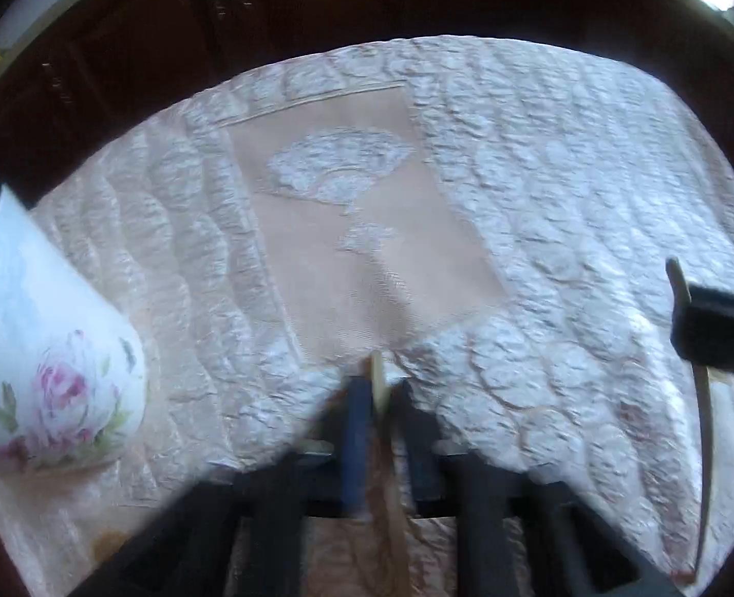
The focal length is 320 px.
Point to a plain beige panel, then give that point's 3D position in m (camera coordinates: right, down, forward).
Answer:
(361, 223), at (-0.003, -0.036, 0.149)

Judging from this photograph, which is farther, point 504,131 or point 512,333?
point 504,131

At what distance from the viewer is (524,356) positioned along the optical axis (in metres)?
0.126

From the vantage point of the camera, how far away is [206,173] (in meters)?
0.142

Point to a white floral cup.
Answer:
(48, 367)

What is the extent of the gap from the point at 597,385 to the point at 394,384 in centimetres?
9.8

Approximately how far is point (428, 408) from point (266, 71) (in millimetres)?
193

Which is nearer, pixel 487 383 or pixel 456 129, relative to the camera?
pixel 487 383

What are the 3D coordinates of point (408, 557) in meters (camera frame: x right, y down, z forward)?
(0.015, 0.101, 0.093)

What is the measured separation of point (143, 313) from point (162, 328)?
0.018 metres

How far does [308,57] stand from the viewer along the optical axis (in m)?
0.145

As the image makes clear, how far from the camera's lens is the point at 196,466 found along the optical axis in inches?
4.38

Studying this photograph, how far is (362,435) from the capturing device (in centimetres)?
8.5

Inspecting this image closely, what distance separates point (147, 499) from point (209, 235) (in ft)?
0.454

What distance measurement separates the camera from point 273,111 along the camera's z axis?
141 mm

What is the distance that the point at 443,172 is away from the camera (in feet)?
0.509

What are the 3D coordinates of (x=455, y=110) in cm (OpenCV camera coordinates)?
(4.9, -10.8, 15.3)

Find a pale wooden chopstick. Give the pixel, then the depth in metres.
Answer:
(378,373), 0.122 metres

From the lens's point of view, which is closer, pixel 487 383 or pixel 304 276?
pixel 487 383

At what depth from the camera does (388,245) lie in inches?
5.76
